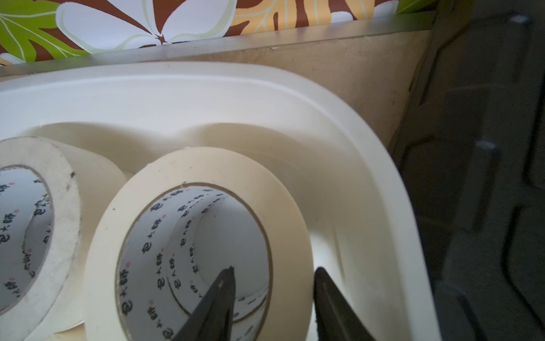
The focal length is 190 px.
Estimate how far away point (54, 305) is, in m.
0.10
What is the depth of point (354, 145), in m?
0.08
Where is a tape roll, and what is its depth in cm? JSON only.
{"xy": [203, 213], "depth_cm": 16.6}
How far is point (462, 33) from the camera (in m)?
0.11
